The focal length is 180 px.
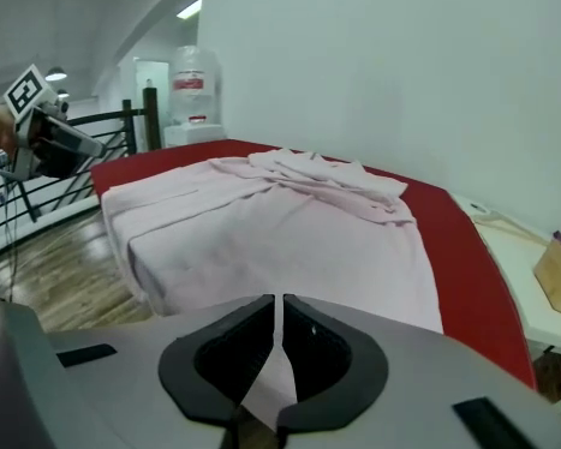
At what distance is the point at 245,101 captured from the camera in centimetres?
87.8

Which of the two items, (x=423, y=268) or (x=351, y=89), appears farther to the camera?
(x=351, y=89)

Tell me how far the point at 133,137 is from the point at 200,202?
2.47 m

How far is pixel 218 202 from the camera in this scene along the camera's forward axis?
0.31m

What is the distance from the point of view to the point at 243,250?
8.34 inches

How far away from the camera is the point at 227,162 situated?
1.599 ft

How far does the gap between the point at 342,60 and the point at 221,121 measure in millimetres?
799

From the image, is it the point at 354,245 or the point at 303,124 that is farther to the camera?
the point at 303,124

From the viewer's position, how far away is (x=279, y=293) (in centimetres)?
16.3

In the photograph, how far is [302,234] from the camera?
0.25 meters

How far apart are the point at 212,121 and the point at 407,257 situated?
1.17 metres

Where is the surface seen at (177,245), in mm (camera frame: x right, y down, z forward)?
(-131, 29, 212)

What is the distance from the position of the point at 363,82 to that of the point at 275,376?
87.9cm

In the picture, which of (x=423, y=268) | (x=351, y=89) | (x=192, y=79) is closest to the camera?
(x=423, y=268)

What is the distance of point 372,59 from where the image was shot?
497 millimetres

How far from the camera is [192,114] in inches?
34.21

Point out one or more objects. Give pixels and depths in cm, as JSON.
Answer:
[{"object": "cloth", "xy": [276, 365], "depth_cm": 12.8}]

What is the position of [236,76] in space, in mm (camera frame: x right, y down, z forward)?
(-257, -855, 834)
